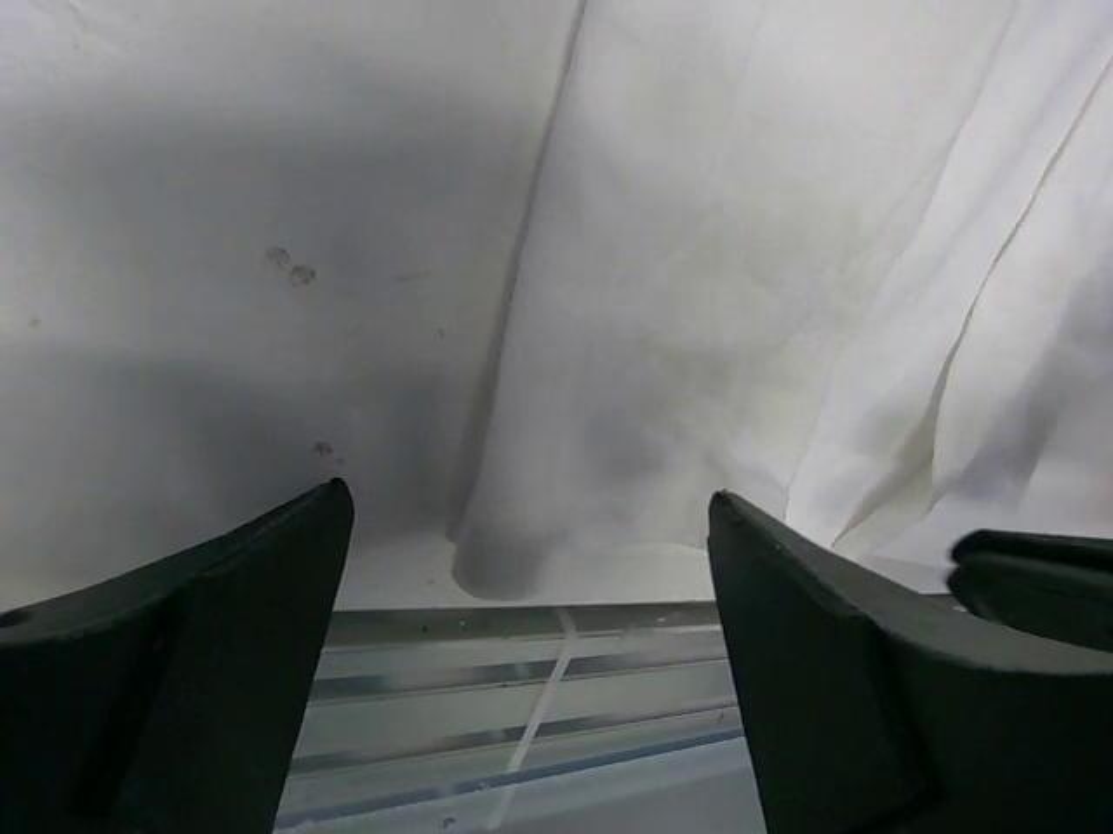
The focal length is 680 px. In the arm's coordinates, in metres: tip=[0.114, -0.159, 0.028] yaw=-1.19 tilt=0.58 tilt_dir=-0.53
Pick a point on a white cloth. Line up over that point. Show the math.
White cloth: pixel (755, 195)
Spot straight below the gripper: (495, 461)
Offset right in the picture ≈ 0.068 m
Offset up in the picture ≈ 0.056 m
Picture right, in the arm's axes = (cos(yaw), sin(yaw)) = (cos(-1.19), sin(-1.19)) = (0.372, -0.928)
Picture up, in the arm's axes = (-sin(yaw), cos(yaw)) = (0.928, 0.372)
Move = offset right × picture right + offset up × picture up = 0.068 × (0.372, -0.928) + 0.056 × (0.928, 0.372) = (0.077, -0.042) m
New position = tip + move = (0.114, -0.159) + (0.077, -0.042) = (0.191, -0.201) m
Distance to move = √(0.077² + (-0.042)²) = 0.088 m
Lined up to begin with (within 0.02 m)? 0.088 ≥ 0.02, so no
